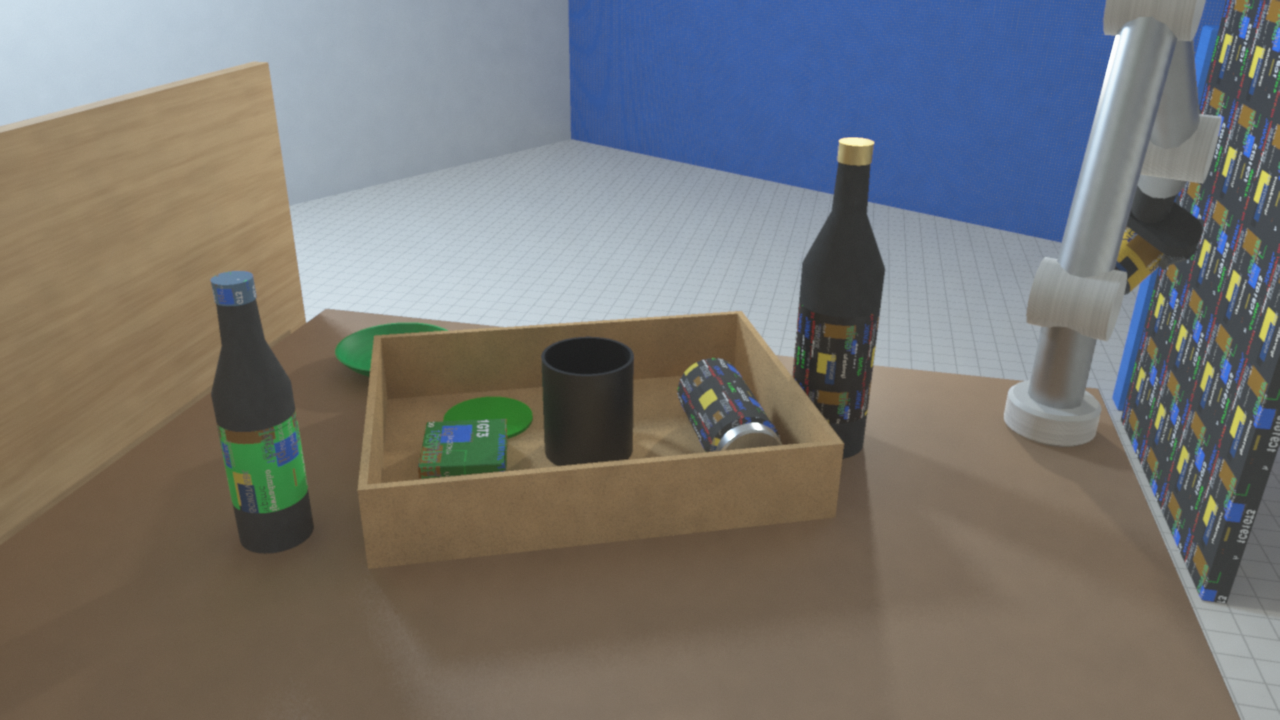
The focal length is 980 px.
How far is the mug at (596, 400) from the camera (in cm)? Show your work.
True size ~ 8.3 cm
Endpoints: (543, 402), (633, 399)
Apparent size = sqrt((633 - 543)**2 + (402 - 399)**2) = 90 px
Depth = focal length * true size / apparent size = 980 * 8.3 / 90 = 90.4 cm
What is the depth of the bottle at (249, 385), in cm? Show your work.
True size ~ 23.6 cm
Endpoints: (228, 272), (282, 551)
Apparent size = sqrt((282 - 228)**2 + (551 - 272)**2) = 284 px
Depth = focal length * true size / apparent size = 980 * 23.6 / 284 = 81.4 cm
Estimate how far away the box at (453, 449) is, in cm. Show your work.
True size ~ 7.8 cm
Endpoints: (421, 451), (506, 446)
Apparent size = sqrt((506 - 421)**2 + (451 - 446)**2) = 85 px
Depth = focal length * true size / apparent size = 980 * 7.8 / 85 = 89.9 cm
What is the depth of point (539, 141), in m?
4.827
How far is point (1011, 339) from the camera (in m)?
2.771
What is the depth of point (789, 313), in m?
2.927
